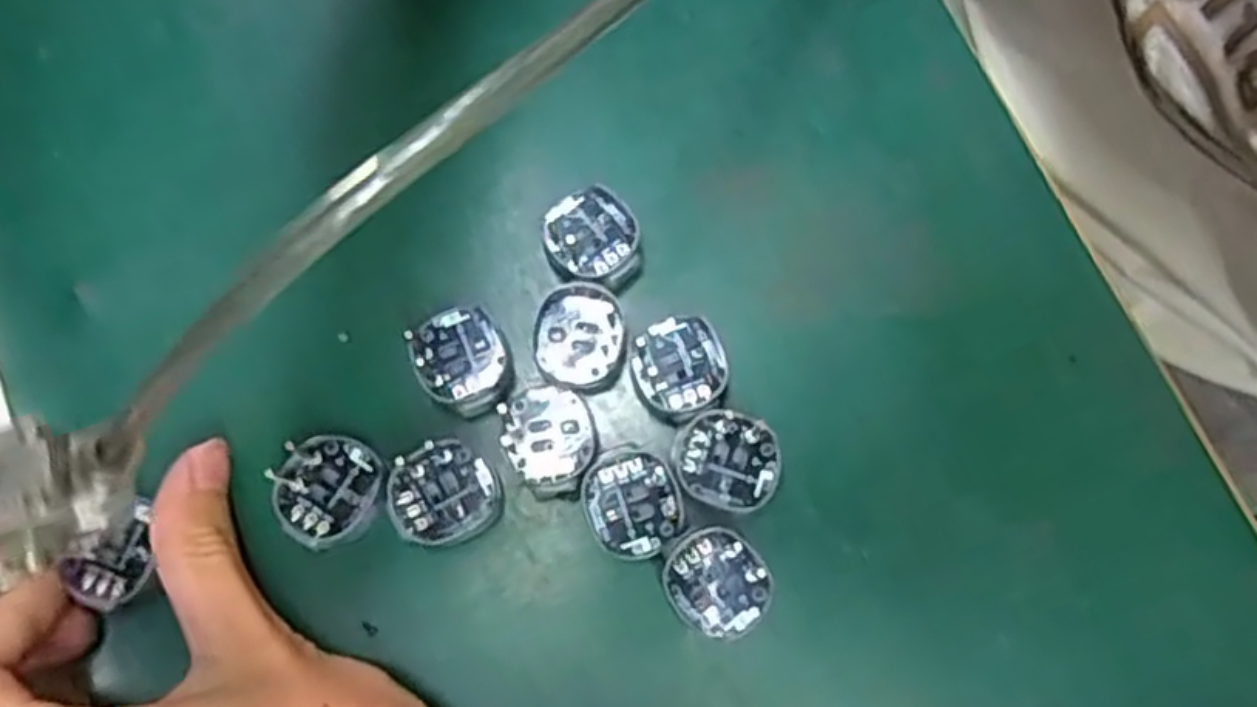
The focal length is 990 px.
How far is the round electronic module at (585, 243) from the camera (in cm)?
27.5
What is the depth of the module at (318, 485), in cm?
25.8
